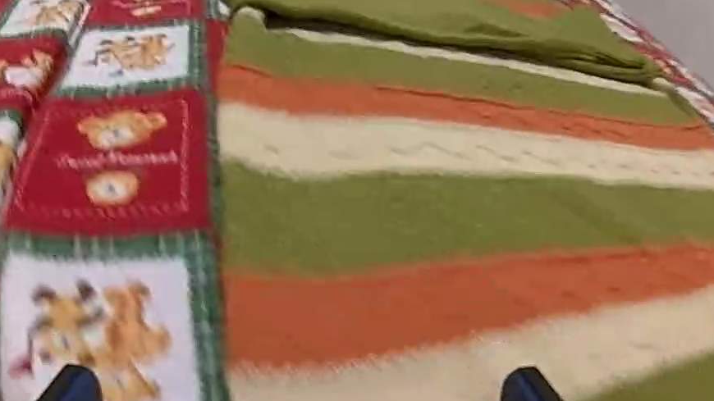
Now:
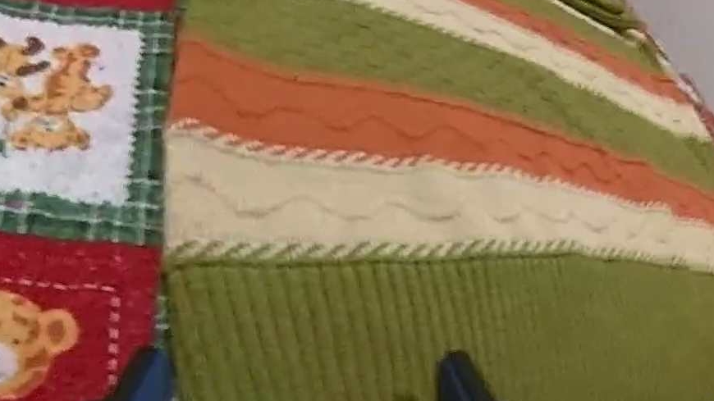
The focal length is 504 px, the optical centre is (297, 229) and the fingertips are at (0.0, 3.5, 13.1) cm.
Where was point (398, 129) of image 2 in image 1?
[444, 310]
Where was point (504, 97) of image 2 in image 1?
[542, 232]
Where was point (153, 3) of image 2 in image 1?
[189, 220]
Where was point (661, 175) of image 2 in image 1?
[705, 248]
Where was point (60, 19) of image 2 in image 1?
[103, 256]
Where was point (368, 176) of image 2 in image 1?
[421, 372]
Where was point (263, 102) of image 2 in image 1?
[314, 321]
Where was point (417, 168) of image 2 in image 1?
[466, 348]
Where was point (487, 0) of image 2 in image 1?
[512, 113]
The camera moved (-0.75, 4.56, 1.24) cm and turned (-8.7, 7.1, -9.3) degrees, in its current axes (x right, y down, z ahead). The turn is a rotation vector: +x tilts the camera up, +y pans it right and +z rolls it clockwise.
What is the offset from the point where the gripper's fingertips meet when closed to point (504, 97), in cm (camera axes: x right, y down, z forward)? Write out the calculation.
In image 1: (542, 232)
Lens distortion: too large to triangulate
Estimated depth ≈ 21.3 cm
Right of the camera ≈ 9.5 cm
Down from the camera ≈ -6.1 cm
From the fingertips = (right, down, depth) - fingertips = (9.5, -6.1, 21.3) - (0.0, 3.5, 13.1) = (9.5, -9.6, 8.2) cm
Would closing now pinch that exact spot? no
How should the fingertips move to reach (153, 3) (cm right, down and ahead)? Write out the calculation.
In image 1: (189, 220)
Lens distortion: too large to triangulate
Estimated depth ≈ 17.3 cm
Right of the camera ≈ -5.5 cm
Down from the camera ≈ -8.6 cm
From the fingertips = (right, down, depth) - fingertips = (-5.5, -8.6, 17.3) - (0.0, 3.5, 13.1) = (-5.5, -12.1, 4.2) cm
Would closing now pinch that exact spot? no
